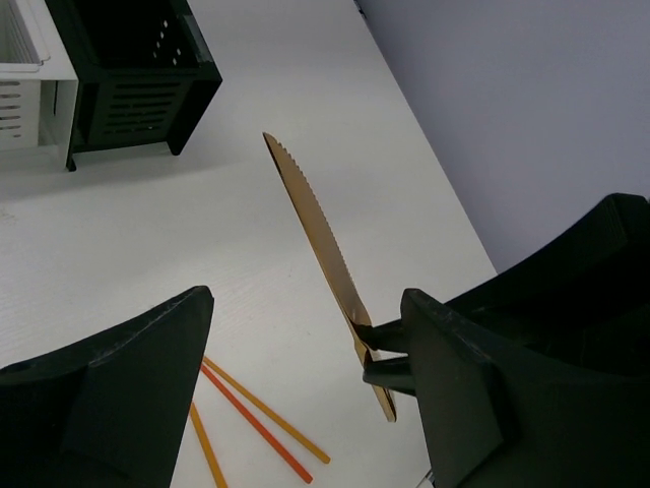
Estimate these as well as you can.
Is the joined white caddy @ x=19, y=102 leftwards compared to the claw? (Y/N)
Y.
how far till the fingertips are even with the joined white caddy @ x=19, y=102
0.166 metres.
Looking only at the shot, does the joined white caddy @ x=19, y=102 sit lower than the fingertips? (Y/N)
N.
